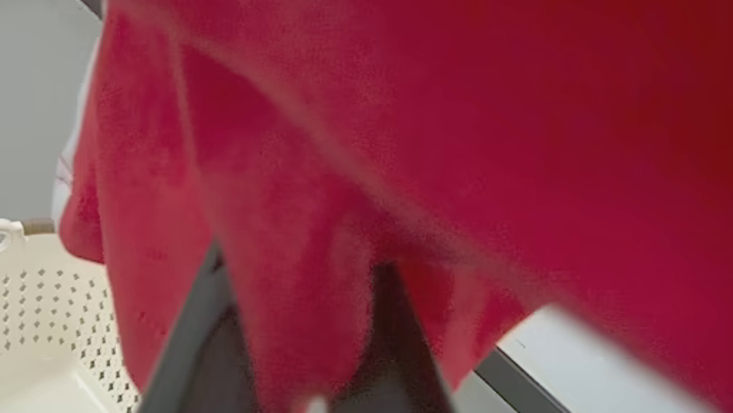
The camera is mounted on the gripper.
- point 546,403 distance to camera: 69 centimeters.
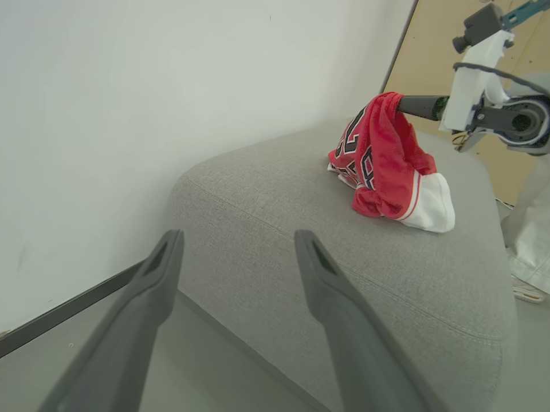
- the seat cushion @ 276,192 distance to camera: 43 centimeters.
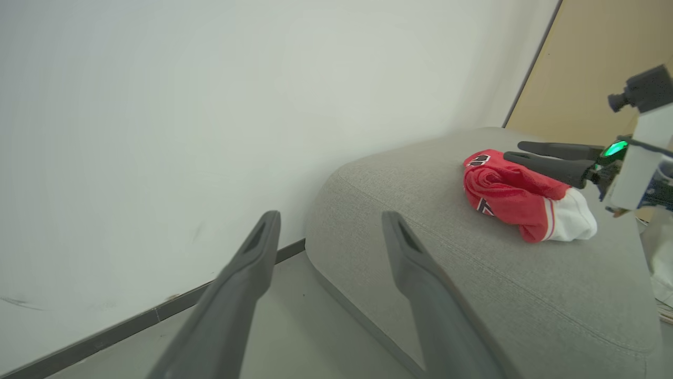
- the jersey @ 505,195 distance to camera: 33 centimeters.
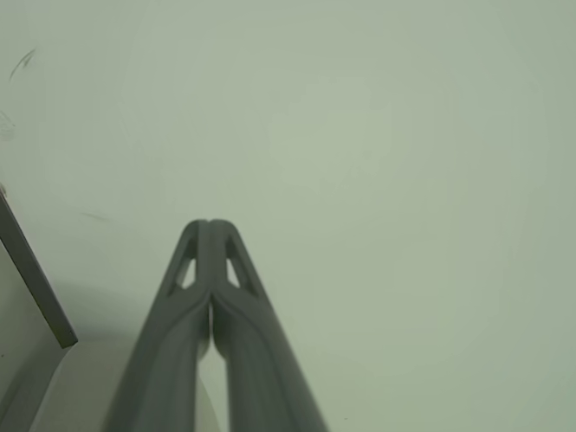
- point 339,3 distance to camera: 48 centimeters.
